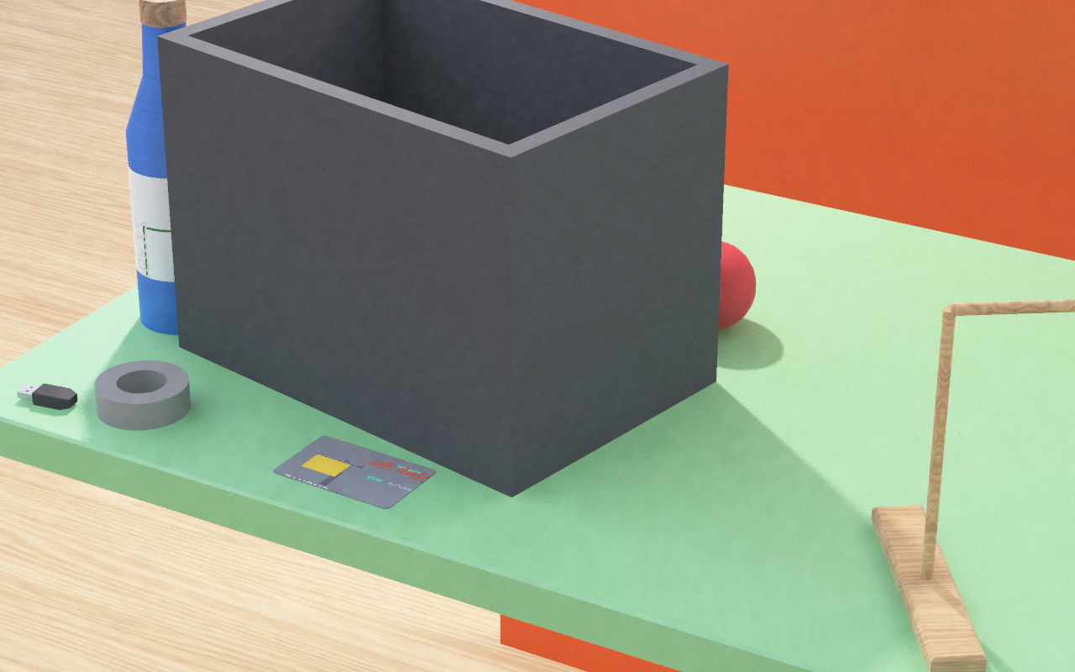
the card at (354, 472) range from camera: 151 cm
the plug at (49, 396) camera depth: 158 cm
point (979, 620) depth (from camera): 137 cm
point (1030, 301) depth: 131 cm
